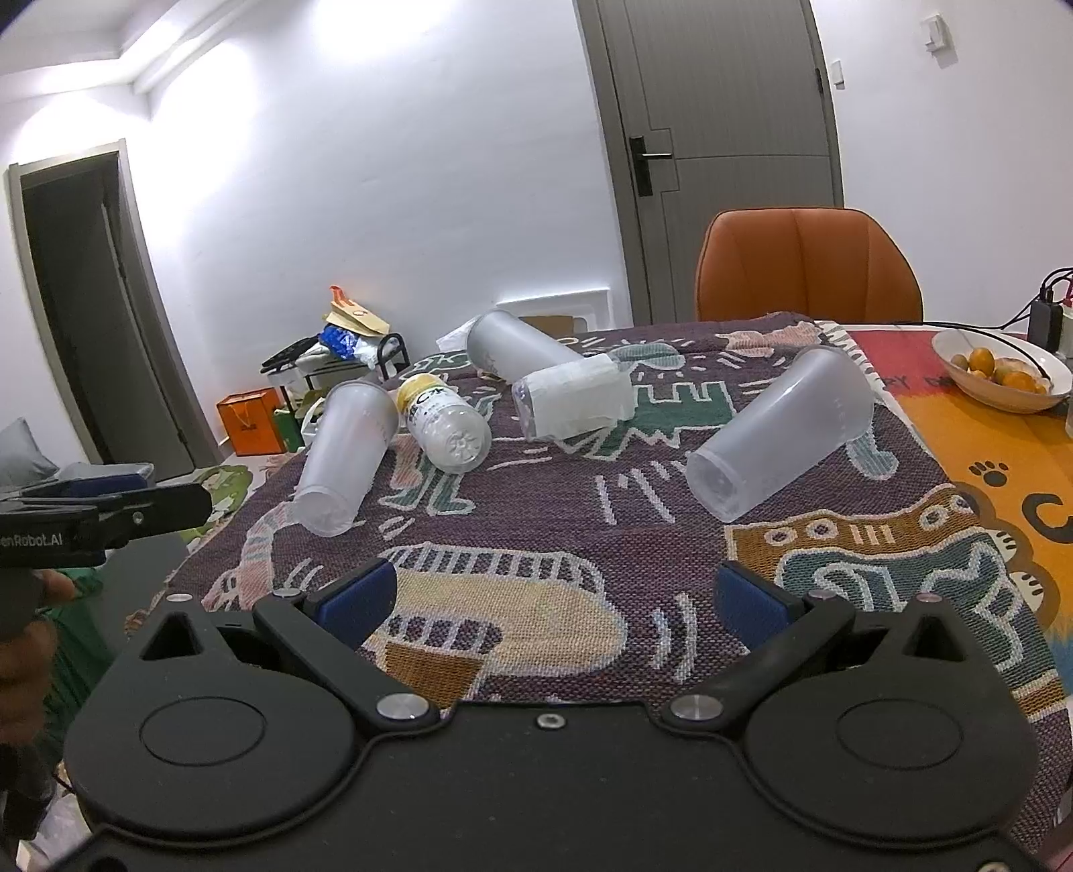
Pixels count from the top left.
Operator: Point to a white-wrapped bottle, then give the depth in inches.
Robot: (577, 400), 18 in
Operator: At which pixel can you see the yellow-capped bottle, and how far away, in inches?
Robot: (446, 430), 17 in
